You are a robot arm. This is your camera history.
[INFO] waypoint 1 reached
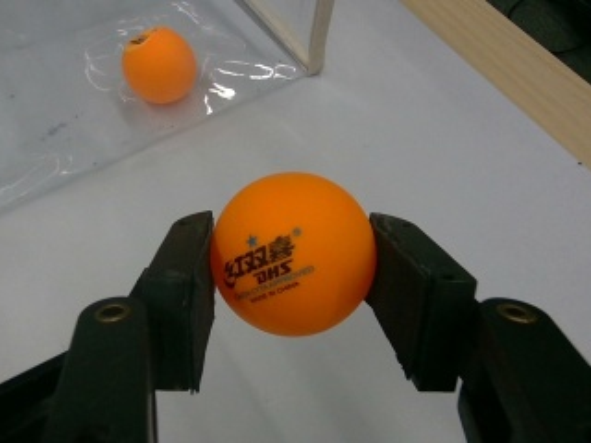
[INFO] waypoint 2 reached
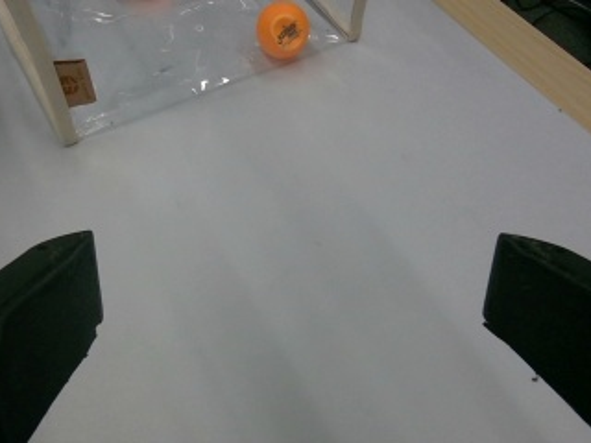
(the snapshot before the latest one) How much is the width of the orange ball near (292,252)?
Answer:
~3cm.
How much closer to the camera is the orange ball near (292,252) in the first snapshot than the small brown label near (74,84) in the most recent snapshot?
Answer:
17cm.
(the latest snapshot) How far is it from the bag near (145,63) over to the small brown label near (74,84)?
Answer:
~8cm.
